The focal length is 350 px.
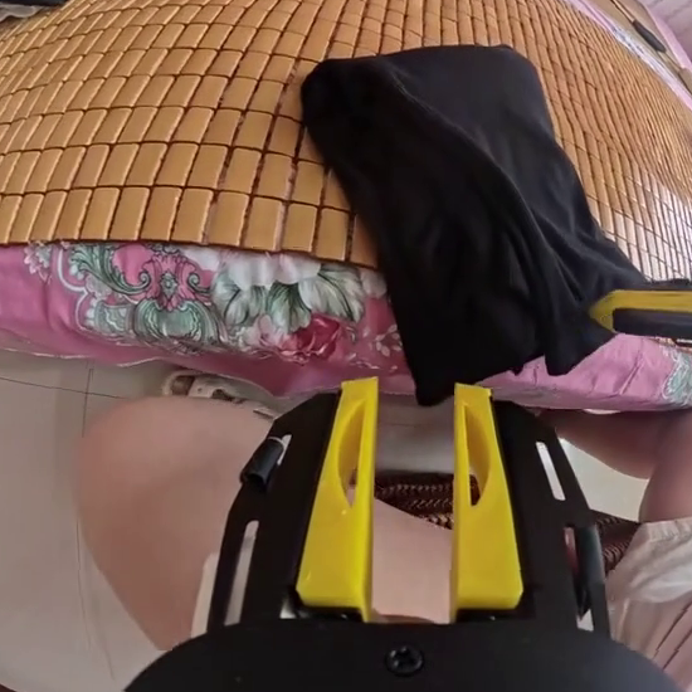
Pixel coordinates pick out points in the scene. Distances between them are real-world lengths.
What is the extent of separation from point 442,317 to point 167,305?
21.0cm

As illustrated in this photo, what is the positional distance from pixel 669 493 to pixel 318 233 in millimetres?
567

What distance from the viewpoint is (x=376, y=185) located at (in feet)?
0.879

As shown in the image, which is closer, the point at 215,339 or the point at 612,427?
the point at 215,339

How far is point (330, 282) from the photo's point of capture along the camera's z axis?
0.893 ft

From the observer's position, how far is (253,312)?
0.267 meters

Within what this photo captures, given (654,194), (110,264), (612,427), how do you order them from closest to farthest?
(110,264), (654,194), (612,427)

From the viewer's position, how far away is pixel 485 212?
248mm

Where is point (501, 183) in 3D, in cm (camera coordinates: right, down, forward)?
(11.3, -12.8, 24.0)

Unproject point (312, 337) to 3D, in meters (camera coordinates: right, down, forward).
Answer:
(-0.027, -0.007, 0.284)

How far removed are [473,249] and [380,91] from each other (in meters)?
0.151

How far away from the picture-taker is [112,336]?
0.271m

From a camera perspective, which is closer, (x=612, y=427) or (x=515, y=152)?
(x=515, y=152)

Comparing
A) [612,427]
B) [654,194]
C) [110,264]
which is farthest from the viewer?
[612,427]

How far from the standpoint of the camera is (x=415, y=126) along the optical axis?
0.814 ft

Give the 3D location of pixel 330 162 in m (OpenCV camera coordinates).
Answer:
(-0.018, -0.151, 0.278)

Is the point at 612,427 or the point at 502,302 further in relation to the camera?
the point at 612,427

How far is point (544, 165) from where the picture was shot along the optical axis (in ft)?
1.057

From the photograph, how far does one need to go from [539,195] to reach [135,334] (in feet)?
1.280

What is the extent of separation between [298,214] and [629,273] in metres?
0.348

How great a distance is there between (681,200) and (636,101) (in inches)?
10.07

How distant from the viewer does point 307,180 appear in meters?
0.272

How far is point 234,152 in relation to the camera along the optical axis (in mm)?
260
